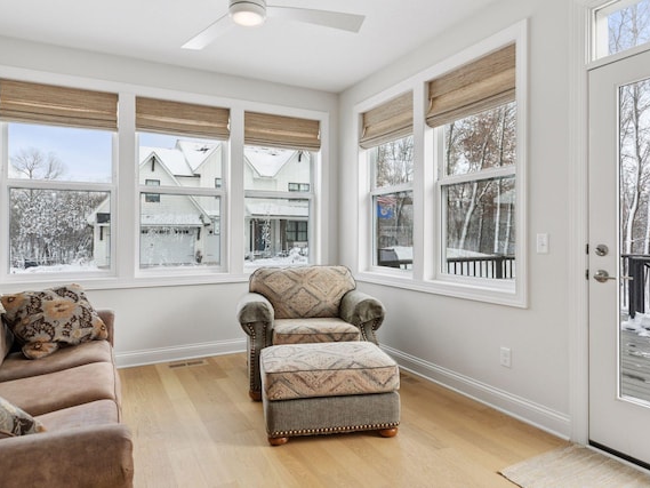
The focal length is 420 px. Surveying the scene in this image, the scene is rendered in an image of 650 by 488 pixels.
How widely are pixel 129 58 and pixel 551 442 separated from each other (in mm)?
4121

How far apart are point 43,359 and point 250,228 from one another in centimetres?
230

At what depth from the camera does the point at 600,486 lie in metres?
1.95

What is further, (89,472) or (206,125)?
(206,125)

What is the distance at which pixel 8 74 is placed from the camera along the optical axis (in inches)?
124

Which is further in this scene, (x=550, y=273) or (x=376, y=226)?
(x=376, y=226)

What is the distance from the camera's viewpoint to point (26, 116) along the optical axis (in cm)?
323

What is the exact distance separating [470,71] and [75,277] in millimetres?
3460

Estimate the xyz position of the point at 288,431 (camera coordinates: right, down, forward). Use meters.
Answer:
(-0.20, 1.00, 2.25)

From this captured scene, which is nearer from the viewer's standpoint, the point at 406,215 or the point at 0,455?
the point at 0,455

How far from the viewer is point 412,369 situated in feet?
11.6

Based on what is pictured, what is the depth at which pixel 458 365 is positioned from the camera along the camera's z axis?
10.2 feet

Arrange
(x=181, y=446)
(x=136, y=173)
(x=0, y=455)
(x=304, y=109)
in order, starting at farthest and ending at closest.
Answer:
(x=304, y=109) → (x=136, y=173) → (x=181, y=446) → (x=0, y=455)

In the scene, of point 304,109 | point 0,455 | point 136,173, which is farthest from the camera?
point 304,109

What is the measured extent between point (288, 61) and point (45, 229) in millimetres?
2489

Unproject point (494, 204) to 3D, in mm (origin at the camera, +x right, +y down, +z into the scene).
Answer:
(1176, -279, 3000)

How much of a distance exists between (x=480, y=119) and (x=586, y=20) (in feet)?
2.93

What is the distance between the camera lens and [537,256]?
2572 millimetres

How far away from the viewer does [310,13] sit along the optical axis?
2143 mm

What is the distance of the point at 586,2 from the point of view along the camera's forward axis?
230 centimetres

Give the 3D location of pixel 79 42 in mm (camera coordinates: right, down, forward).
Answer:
(-1936, -1585, 3259)

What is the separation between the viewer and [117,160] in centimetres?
359

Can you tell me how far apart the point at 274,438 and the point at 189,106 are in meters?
2.96
